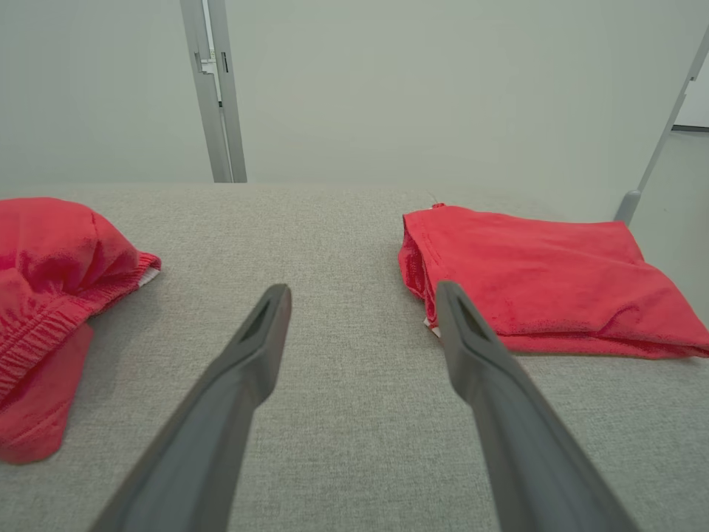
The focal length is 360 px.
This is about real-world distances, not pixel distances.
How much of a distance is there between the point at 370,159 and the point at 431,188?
1.158 feet

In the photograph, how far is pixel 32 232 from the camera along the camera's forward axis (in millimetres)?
194

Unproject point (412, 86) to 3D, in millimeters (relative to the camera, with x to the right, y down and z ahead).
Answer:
(120, -372, 752)

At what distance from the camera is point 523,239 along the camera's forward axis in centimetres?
30.8

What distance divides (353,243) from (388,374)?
15.4cm

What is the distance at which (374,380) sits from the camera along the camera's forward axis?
0.233m

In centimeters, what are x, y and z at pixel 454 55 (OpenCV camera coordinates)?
(20.1, -42.1, 72.5)

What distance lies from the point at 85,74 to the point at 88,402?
29.78 inches

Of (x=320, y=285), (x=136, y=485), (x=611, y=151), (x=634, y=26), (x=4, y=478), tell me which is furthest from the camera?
(x=611, y=151)

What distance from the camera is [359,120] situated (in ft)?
2.571

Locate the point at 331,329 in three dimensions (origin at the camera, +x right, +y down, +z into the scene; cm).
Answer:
(-1.6, 4.6, 26.4)

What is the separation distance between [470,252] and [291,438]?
7.35 inches

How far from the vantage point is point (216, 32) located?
67.8cm

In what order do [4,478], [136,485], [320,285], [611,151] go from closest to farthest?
1. [136,485]
2. [4,478]
3. [320,285]
4. [611,151]

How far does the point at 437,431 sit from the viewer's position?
8.27 inches

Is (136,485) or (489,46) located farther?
(489,46)

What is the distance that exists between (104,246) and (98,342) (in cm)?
7.2

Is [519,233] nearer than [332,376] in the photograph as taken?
No

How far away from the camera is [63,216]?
0.210 metres

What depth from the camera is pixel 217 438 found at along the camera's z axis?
0.064 m

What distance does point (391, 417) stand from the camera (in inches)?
8.48

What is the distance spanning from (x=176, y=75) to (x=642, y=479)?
87.2 cm

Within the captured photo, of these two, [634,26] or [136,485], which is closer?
[136,485]
